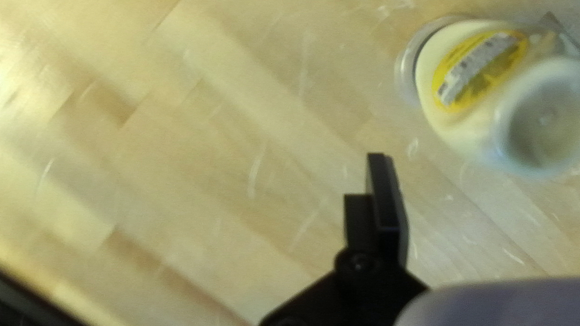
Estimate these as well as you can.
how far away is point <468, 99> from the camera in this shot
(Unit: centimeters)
Estimated at 19.1 centimeters.

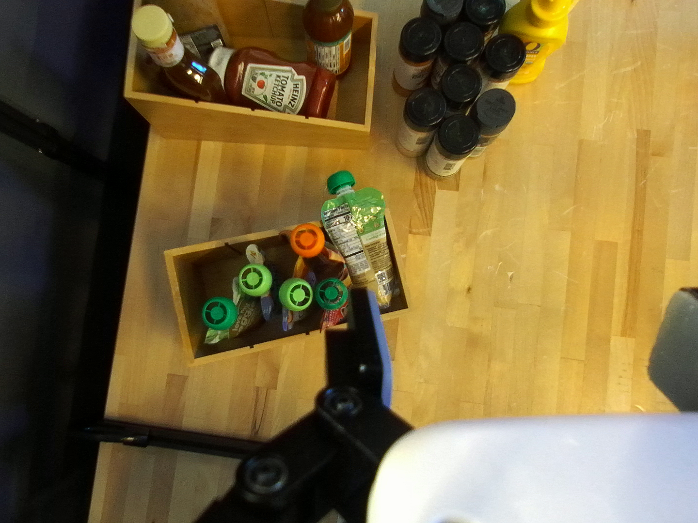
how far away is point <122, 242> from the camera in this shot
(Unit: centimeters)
Estimated at 84.3 centimeters.

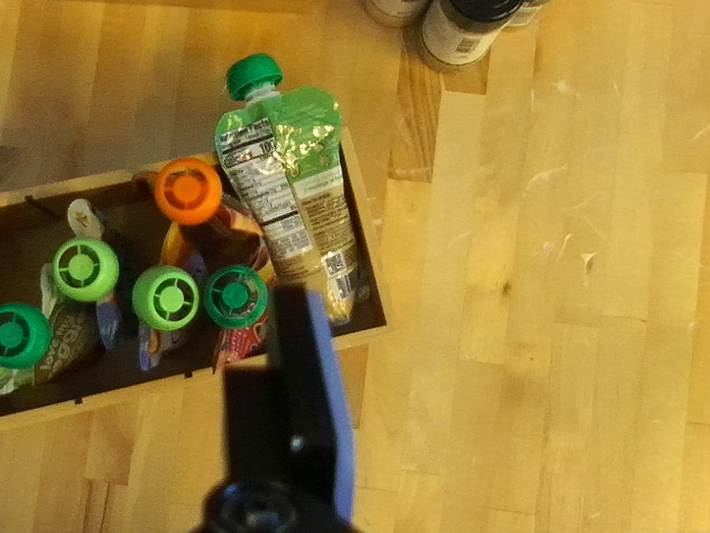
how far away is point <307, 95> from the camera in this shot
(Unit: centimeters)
Estimated at 58.7 centimeters.

